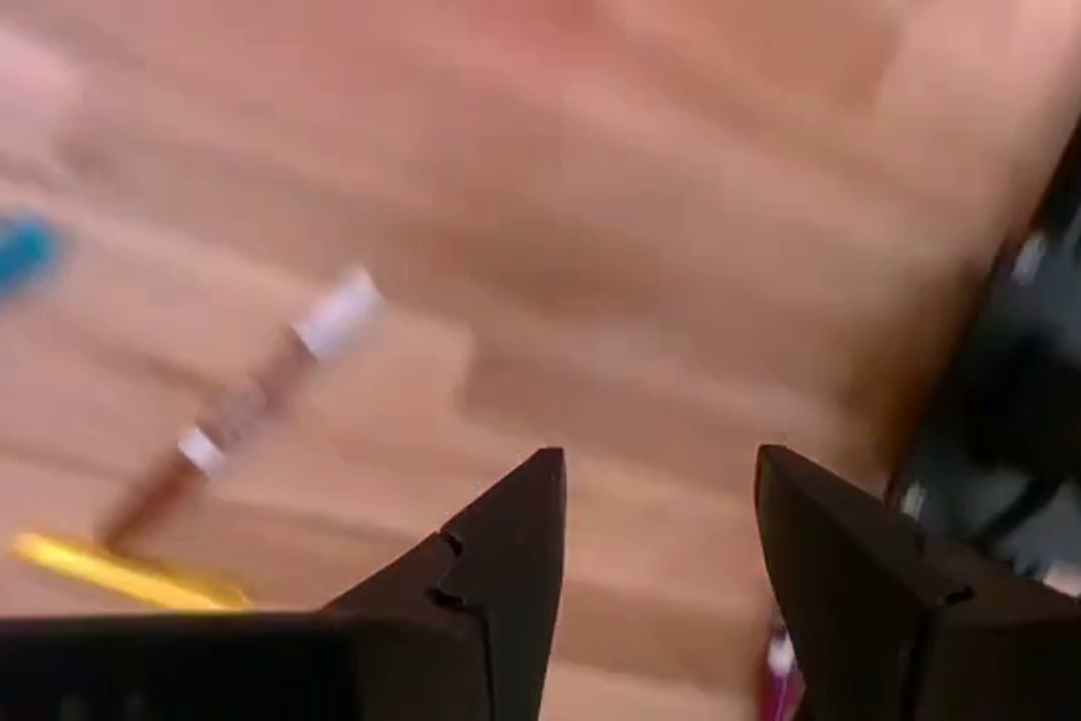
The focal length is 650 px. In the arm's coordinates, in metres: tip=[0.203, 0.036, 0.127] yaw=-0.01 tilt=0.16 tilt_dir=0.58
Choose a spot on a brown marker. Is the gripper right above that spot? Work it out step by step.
Brown marker: pixel (257, 409)
Where the gripper would land: (581, 312)
Gap right in the picture ≈ -0.119 m
Gap up in the picture ≈ -0.031 m
Picture right, in the arm's axes = (cos(yaw), sin(yaw)) = (cos(-0.01), sin(-0.01)) = (1.000, -0.010)
Picture up, in the arm's axes = (-sin(yaw), cos(yaw)) = (0.010, 1.000)
Move = gap right × picture right + gap up × picture up = -0.119 × (1.000, -0.010) + (-0.031) × (0.010, 1.000) = (-0.119, -0.030) m
New position = tip + move = (0.203, 0.036) + (-0.119, -0.030) = (0.084, 0.006) m
Length of the move = √((-0.119)² + (-0.030)²) = 0.123 m
Lined up (within 0.02 m)? 0.123 ≥ 0.02, so no
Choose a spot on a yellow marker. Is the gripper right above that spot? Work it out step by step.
Yellow marker: pixel (125, 571)
Where the gripper would land: (581, 312)
Gap right in the picture ≈ -0.171 m
Gap up in the picture ≈ -0.090 m
Picture right, in the arm's axes = (cos(yaw), sin(yaw)) = (cos(-0.01), sin(-0.01)) = (1.000, -0.010)
Picture up, in the arm's axes = (-sin(yaw), cos(yaw)) = (0.010, 1.000)
Move = gap right × picture right + gap up × picture up = -0.171 × (1.000, -0.010) + (-0.090) × (0.010, 1.000) = (-0.172, -0.088) m
New position = tip + move = (0.203, 0.036) + (-0.172, -0.088) = (0.031, -0.052) m
Length of the move = √((-0.172)² + (-0.088)²) = 0.193 m
Lined up (within 0.02 m)? 0.193 ≥ 0.02, so no
